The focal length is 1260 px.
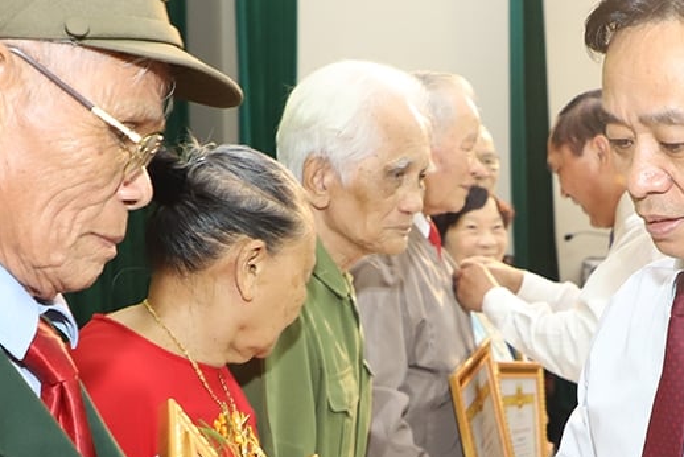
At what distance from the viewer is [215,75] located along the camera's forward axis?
1436 millimetres

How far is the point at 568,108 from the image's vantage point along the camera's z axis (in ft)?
14.2

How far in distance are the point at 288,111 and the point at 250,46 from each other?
4044mm

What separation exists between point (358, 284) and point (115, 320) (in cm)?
98

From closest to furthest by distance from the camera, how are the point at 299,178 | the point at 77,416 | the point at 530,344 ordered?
the point at 77,416 < the point at 299,178 < the point at 530,344

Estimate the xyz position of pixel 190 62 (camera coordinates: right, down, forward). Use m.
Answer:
(-0.16, -0.17, 1.32)

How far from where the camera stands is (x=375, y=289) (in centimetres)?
299

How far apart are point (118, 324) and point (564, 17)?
6090 mm

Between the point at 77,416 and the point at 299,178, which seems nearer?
the point at 77,416

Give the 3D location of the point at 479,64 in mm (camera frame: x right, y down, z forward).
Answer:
(811, -966, 7586)

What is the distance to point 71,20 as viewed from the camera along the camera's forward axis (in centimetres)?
124

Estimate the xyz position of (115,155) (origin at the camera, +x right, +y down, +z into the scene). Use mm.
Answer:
(-235, -76, 1309)

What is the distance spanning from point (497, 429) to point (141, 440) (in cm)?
118

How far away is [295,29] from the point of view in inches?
282

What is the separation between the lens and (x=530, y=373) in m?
3.08

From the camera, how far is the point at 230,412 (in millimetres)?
2107

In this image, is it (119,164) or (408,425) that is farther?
(408,425)

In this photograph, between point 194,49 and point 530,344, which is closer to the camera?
point 530,344

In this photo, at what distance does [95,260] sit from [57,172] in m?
0.11

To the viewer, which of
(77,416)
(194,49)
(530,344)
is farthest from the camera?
(194,49)

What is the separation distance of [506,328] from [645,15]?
205cm

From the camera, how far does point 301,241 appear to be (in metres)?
2.20

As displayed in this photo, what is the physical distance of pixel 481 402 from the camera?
2946mm
